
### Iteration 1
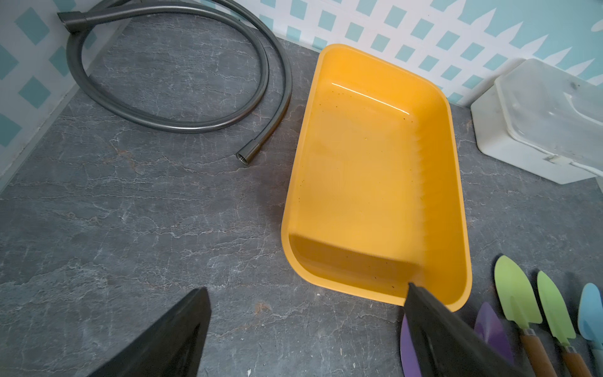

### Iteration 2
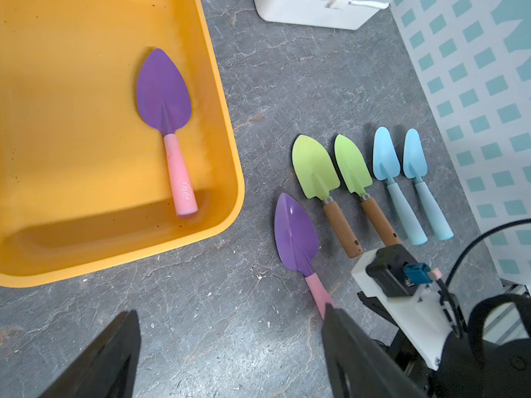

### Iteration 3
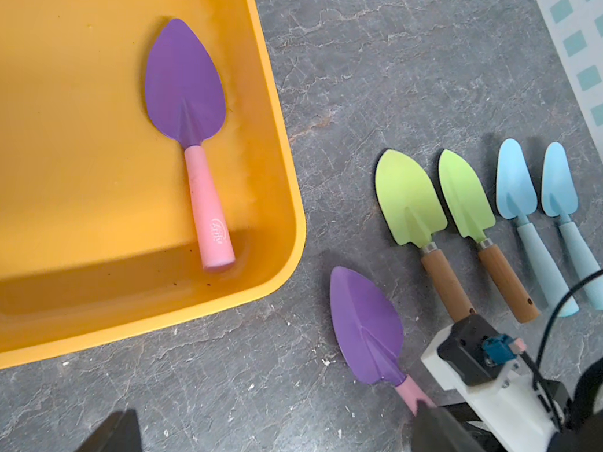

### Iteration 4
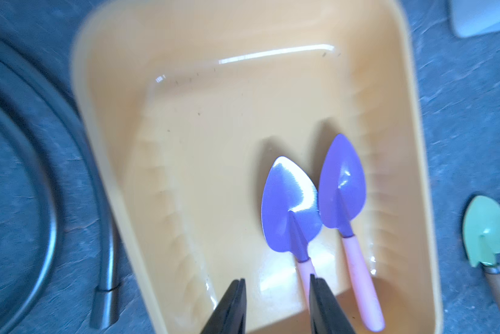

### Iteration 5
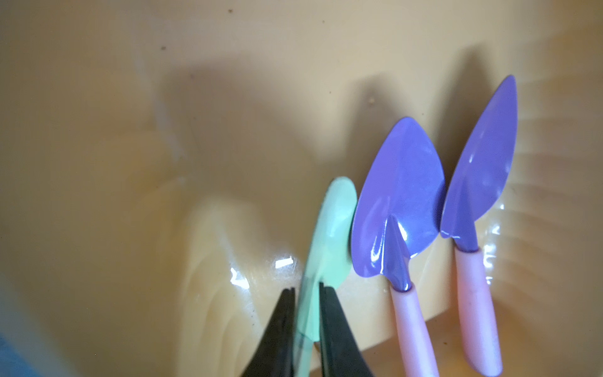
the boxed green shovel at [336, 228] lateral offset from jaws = Right 2 centimetres.
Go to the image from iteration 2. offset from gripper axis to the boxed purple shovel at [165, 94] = Left 8 centimetres; up 2 centimetres.
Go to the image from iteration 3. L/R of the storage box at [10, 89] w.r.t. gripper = Left.
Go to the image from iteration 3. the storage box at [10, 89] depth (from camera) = 30 centimetres.
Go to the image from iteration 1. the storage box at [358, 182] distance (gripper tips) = 27 centimetres.
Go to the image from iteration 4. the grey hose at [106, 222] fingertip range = 18 centimetres.
